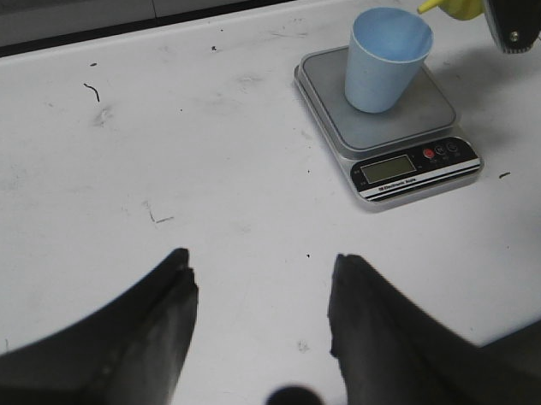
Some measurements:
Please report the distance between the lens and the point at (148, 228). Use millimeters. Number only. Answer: 405
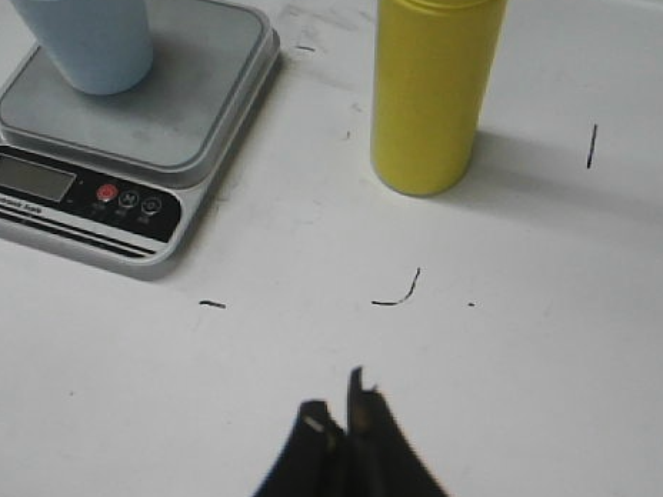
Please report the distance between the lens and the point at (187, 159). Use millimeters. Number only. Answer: 414
